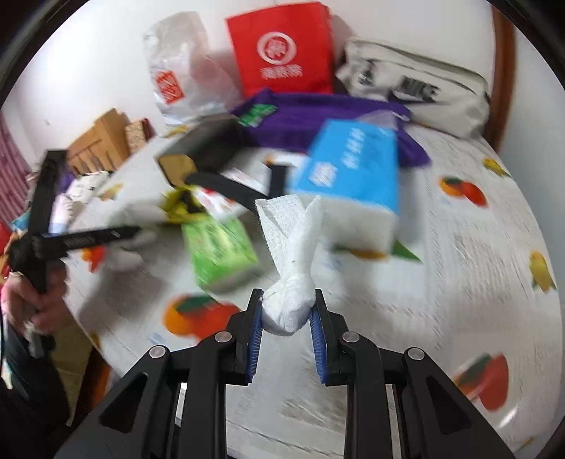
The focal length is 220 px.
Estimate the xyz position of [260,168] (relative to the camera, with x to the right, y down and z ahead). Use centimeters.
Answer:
(-3.8, -10.2, 29.5)

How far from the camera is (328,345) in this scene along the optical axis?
0.073 m

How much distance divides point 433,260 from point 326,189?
0.399ft

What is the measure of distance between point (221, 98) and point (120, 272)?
0.477 meters

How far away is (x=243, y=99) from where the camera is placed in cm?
50.4

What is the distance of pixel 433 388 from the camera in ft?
0.153

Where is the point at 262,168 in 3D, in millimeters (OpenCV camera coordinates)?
(-34, -100, 294)

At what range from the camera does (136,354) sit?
146 millimetres

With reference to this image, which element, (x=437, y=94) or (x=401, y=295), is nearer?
(x=401, y=295)

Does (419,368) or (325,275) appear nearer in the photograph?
(419,368)

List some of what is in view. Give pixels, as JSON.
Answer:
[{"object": "knotted white paper towel", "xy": [290, 247]}]

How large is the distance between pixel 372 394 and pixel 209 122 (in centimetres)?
36.9

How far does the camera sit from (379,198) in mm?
150

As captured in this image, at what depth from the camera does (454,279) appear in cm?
15.4

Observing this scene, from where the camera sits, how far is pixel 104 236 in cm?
16.4

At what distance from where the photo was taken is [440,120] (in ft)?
1.045

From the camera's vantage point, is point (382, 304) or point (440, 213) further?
point (440, 213)

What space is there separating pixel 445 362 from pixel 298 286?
0.440 ft
